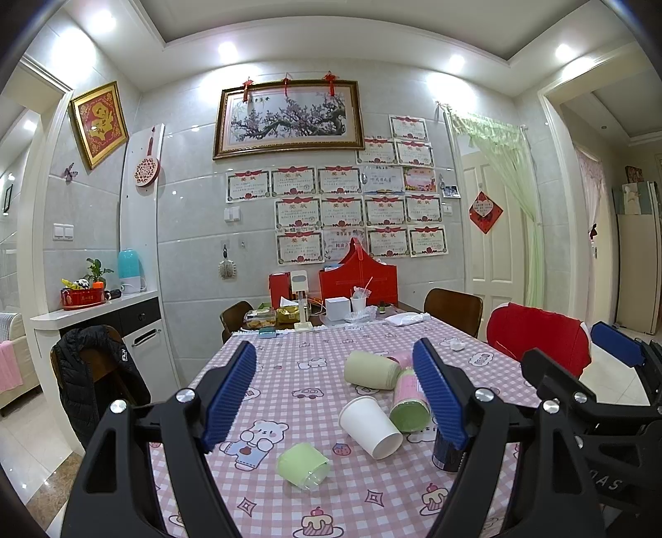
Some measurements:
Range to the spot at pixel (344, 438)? Approximately 13.8 inches
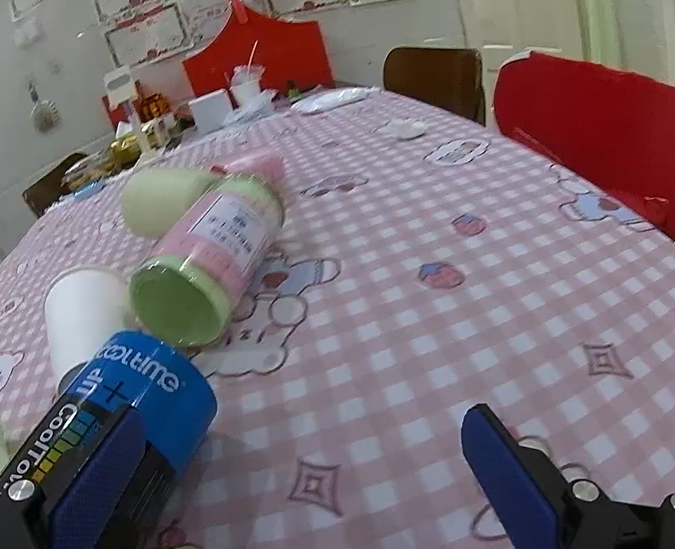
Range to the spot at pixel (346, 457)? Approximately 6.3 inches
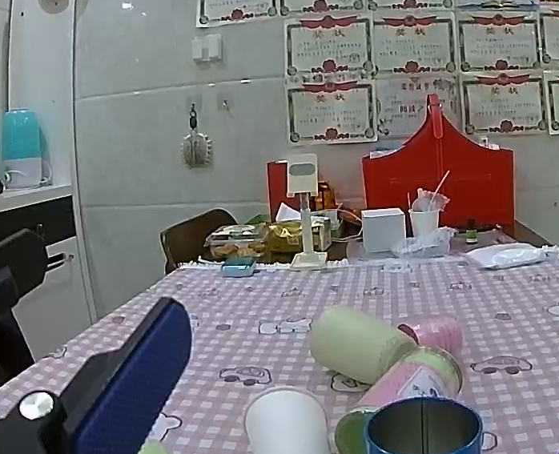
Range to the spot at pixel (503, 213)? Approximately 48.0 inches
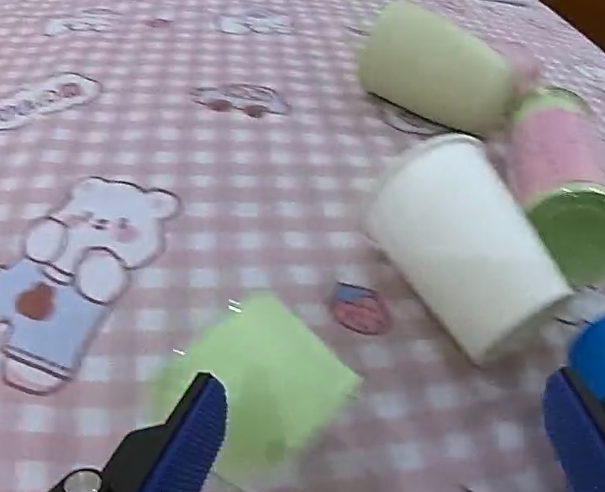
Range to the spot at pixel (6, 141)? Approximately 11.5 inches
